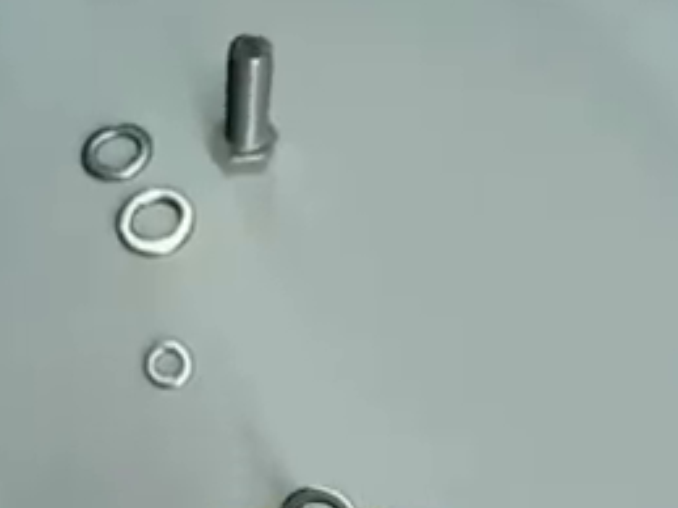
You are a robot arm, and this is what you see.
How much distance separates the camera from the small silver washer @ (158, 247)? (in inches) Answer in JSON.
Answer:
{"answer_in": 9.4}
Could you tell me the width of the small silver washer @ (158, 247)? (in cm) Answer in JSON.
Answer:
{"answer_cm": 3.5}
